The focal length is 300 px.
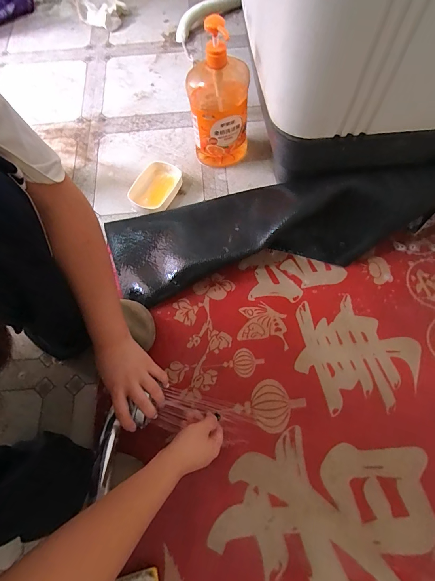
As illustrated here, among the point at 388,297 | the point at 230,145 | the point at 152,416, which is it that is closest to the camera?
the point at 152,416

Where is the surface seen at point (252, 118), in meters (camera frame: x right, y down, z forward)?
(0.090, -0.442, 0.774)

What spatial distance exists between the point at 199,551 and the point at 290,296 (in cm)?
42.1

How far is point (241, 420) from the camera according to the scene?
0.495m

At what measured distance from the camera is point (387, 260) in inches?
23.53

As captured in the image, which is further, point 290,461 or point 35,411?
point 35,411

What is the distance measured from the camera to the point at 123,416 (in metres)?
0.436

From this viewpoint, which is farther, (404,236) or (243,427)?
(404,236)

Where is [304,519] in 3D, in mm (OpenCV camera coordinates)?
(129, 338, 445)

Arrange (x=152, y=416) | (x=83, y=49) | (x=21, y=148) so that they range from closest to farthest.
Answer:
1. (x=21, y=148)
2. (x=152, y=416)
3. (x=83, y=49)

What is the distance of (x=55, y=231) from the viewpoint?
1.111ft

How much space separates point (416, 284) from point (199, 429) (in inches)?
19.01

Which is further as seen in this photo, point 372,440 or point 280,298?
point 280,298

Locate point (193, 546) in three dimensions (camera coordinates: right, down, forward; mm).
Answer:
(-34, 367, 438)

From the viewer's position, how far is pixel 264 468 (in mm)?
471

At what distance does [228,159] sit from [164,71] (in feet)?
1.276

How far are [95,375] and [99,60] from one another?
2.905 feet

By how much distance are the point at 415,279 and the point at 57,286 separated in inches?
26.06

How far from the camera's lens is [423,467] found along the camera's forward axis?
46.0cm

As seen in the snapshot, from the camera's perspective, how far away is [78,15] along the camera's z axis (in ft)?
3.106

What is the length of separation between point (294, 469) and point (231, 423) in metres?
0.116

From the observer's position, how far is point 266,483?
0.464m

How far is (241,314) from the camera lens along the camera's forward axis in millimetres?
570
